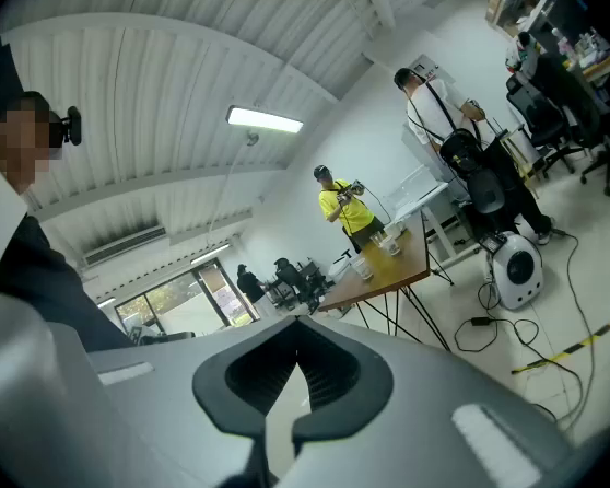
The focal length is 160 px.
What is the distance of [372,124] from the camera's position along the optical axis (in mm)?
2122

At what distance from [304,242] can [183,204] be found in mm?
2636

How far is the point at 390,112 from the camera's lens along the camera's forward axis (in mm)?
1894

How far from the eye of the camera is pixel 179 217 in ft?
8.636

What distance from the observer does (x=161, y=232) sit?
213.1cm

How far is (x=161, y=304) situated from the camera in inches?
137.22

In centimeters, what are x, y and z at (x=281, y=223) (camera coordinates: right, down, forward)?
(-59.0, -50.8, 405.7)

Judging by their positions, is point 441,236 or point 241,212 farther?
point 241,212

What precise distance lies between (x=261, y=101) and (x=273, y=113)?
14.25 inches

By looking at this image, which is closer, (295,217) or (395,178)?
(395,178)

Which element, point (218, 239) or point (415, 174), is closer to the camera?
point (415, 174)

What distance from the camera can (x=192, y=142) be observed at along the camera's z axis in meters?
1.584

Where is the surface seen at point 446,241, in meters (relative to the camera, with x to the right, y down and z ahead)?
(1.372, -0.008, 1.325)

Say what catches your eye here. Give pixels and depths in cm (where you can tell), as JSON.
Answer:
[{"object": "tabletop", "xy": [398, 270], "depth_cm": 64.7}, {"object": "cups", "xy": [366, 266]}]

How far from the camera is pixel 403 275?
1.922 ft

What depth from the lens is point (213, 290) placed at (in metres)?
4.396

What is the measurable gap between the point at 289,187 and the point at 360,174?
161.6cm

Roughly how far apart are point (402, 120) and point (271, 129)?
2.054 metres
